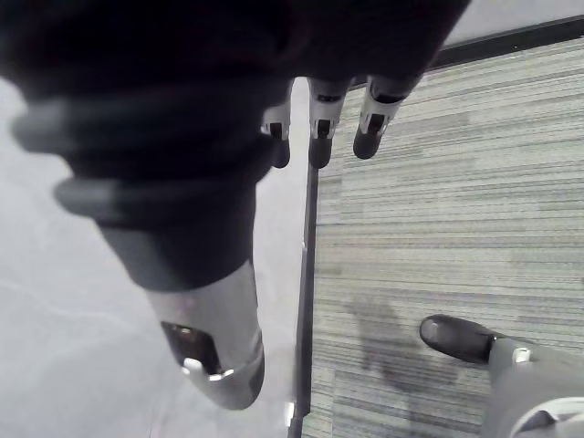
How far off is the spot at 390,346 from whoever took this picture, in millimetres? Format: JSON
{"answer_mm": 573}
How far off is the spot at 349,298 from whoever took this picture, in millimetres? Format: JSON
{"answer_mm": 633}
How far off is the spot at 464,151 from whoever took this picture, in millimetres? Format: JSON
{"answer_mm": 640}
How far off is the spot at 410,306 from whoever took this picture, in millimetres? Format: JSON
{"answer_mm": 582}
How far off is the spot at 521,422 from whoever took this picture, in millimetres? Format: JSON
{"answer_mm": 204}
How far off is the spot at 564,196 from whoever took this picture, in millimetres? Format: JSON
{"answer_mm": 542}
